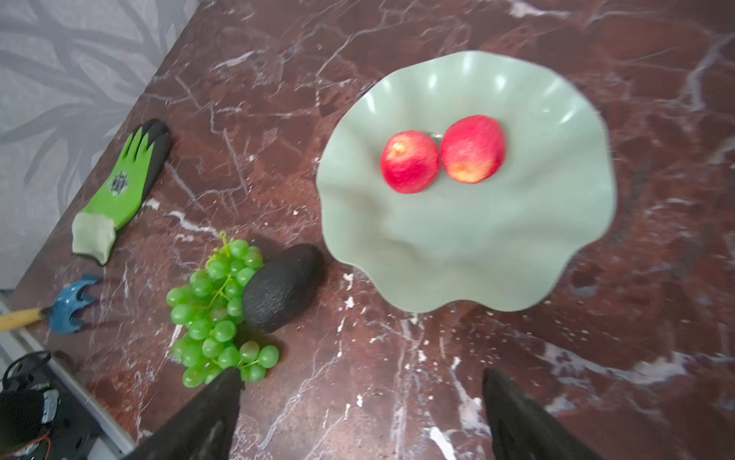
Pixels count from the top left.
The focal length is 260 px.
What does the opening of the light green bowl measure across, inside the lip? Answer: 8.2 inches.
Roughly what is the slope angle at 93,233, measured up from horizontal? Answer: 27 degrees.
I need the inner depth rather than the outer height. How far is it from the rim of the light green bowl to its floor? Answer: 2.3 inches.
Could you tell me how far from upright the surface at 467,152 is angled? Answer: 62 degrees.
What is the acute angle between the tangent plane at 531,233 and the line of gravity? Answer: 34 degrees.
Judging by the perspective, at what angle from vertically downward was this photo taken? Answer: 26 degrees.
